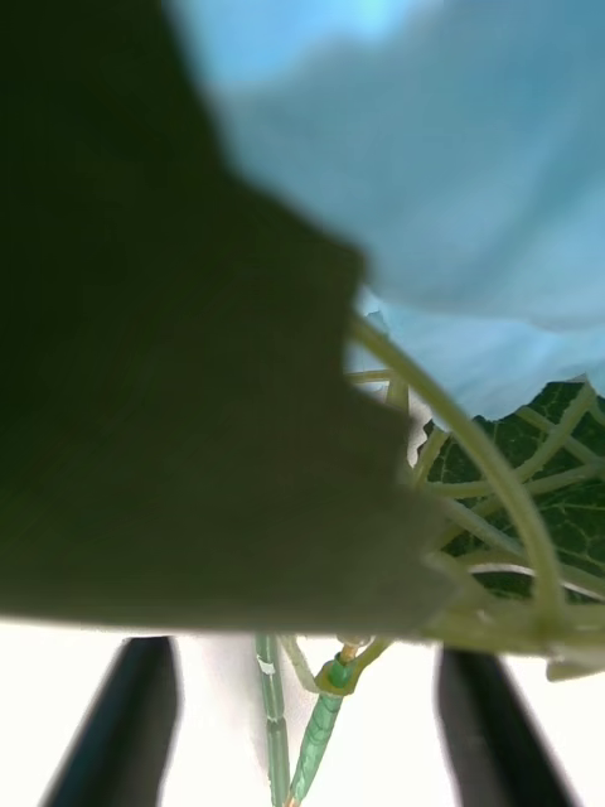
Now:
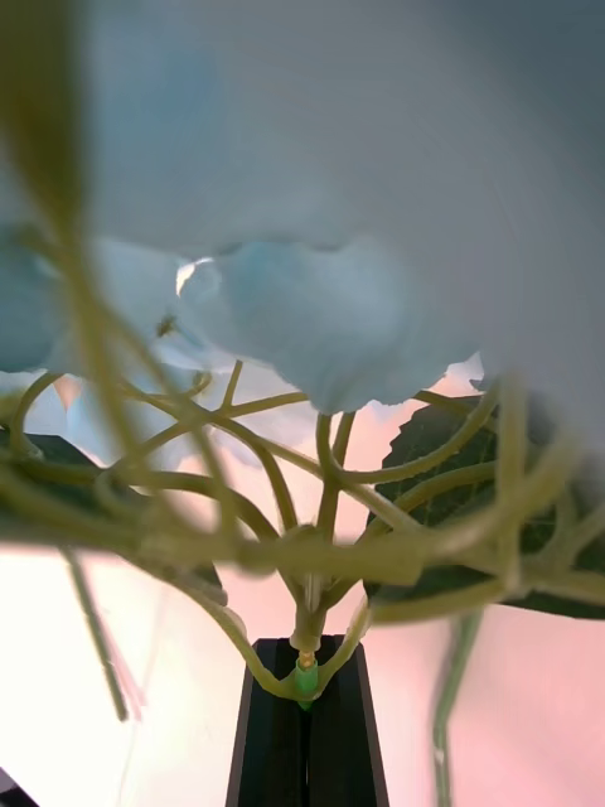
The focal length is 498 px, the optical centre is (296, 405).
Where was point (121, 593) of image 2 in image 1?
out of view
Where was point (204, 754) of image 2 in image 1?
out of view
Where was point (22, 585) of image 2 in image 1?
out of view
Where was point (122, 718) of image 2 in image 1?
out of view
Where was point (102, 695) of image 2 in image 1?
out of view
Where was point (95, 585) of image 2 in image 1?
out of view
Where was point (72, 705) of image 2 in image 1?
out of view
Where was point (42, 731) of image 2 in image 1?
out of view
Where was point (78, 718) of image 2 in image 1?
out of view
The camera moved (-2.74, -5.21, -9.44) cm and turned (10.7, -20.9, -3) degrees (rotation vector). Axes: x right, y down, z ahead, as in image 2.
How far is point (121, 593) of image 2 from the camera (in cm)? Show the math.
Match in image 1: out of view, so can't triangulate
Estimated depth ~ 28.6 cm
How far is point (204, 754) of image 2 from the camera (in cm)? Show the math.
Match in image 1: out of view, so can't triangulate
Estimated depth ~ 26.8 cm
